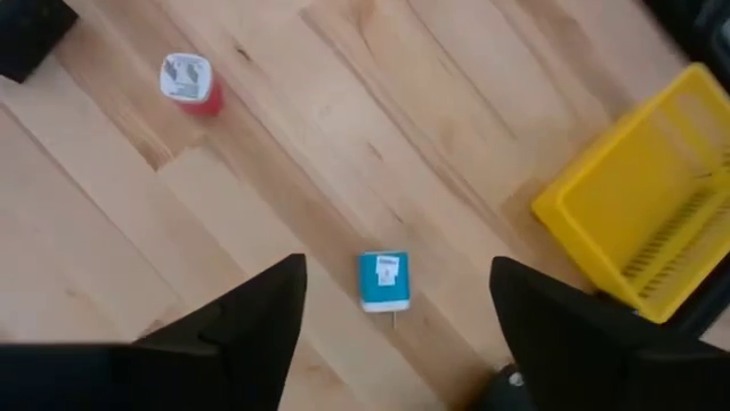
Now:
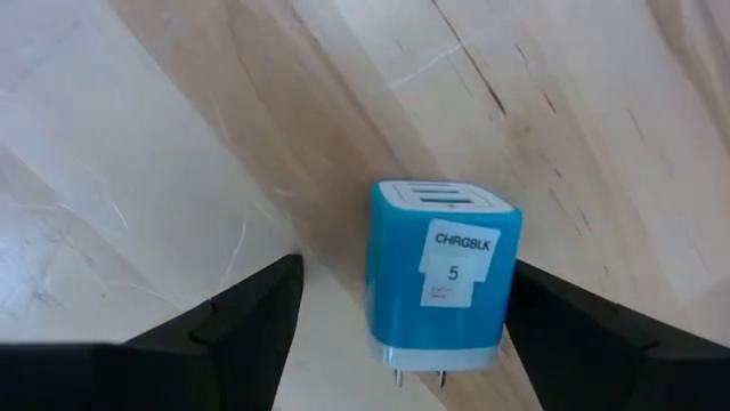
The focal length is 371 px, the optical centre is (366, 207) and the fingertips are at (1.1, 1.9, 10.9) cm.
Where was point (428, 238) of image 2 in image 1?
[377, 262]
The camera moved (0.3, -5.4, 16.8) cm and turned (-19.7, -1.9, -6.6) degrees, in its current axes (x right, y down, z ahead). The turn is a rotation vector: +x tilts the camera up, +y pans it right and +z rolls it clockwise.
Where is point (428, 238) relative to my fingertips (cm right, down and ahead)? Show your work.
Match in image 1: (377, 262)
Lens distortion: small
Corrected for the turn = (377, 262) rotated by (19.7, 1.9, 6.6) degrees = (391, 135)
Parallax in y = 135 − 238 = -103 px
Pixels from centre = 135 − 207 = -72 px
Depth = (focal length × move down − pixels from centre × move ahead) ÷ parallax = (371 × (-5.4) − (-72) × 16.8) ÷ (-103) = (-2003.4 − (-1209.6)) ÷ (-103) = -793.8 ÷ (-103) = 7.7 cm
Right of the camera = (x − centre x) × depth ÷ focal length = (428 − 366) × 7.7 ÷ 371 = 1.3 cm
Down from the camera = (y − centre y) × depth ÷ focal length = (238 − 207) × 7.7 ÷ 371 = 0.6 cm
Offset = (right, down, depth) − fingertips = (1.3, 0.6, 7.7) − (1.1, 1.9, 10.9) = (0.2, -1.3, -3.2) cm
Would closing now pinch that exact spot? no
